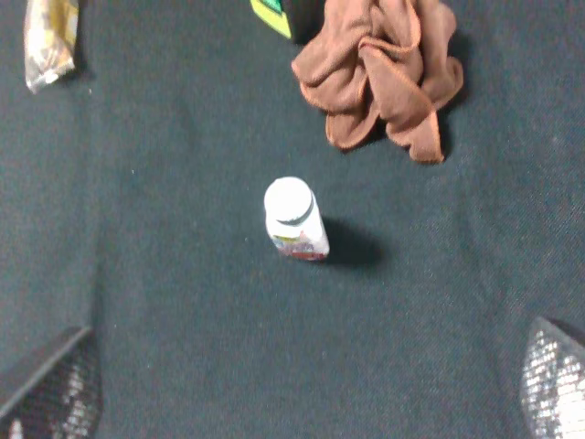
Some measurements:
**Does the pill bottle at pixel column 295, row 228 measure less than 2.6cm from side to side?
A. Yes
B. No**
B. No

